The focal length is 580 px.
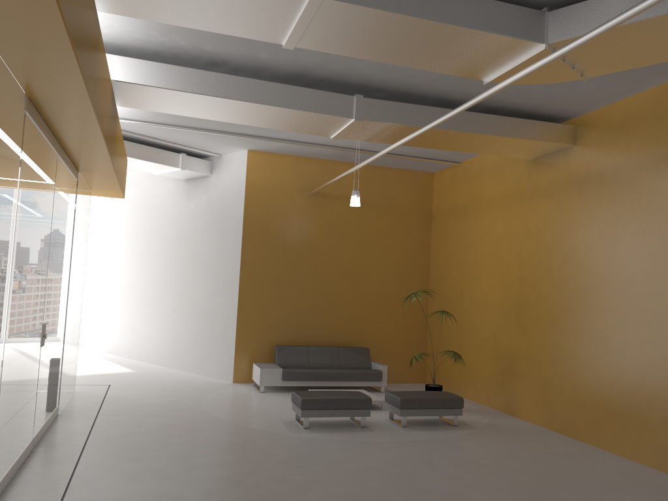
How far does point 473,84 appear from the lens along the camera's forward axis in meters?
7.23

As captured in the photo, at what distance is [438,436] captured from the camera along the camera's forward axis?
764 cm

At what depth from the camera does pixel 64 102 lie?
190 inches

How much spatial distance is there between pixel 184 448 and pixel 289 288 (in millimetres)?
5228

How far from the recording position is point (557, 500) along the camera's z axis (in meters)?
5.39

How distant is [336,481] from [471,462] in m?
1.75

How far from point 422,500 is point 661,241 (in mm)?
4124

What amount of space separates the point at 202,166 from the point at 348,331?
4.53m

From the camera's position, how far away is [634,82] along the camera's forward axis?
6.89 m

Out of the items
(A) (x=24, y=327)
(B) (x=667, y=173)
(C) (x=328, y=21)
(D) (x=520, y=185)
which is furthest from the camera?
(D) (x=520, y=185)

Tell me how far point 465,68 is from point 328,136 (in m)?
2.78

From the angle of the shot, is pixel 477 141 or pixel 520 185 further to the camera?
pixel 520 185

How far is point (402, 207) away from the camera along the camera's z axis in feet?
40.1

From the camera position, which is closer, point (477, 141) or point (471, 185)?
point (477, 141)

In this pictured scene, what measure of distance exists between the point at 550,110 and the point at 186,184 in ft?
25.5

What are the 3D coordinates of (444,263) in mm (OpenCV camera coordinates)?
(2245, 258, 11746)

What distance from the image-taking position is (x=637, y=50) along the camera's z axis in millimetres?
5145

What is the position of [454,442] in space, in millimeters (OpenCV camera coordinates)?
(1528, 2439, 7343)

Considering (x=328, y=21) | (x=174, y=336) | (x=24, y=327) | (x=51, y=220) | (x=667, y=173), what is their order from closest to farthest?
(x=328, y=21), (x=24, y=327), (x=51, y=220), (x=667, y=173), (x=174, y=336)

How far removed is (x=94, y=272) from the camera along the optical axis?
15.3 metres

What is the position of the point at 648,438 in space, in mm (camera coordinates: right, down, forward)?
(3656, 2186, 6720)

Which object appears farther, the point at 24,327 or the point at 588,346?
the point at 588,346

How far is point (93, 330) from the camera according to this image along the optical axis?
1501 cm
